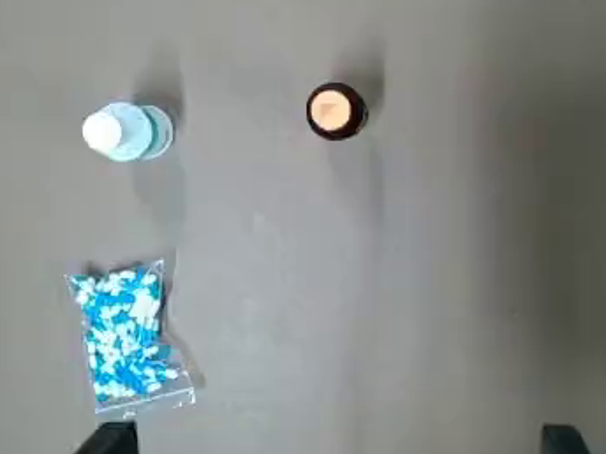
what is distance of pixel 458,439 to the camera 615 millimeters or so.
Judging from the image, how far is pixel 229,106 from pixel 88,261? My estimate is 190 millimeters.
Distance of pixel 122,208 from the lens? About 628 millimeters from the camera.
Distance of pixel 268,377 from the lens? That's 631 millimeters.
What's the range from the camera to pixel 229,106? About 603 millimeters.
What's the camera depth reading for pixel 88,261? Around 638 millimeters.
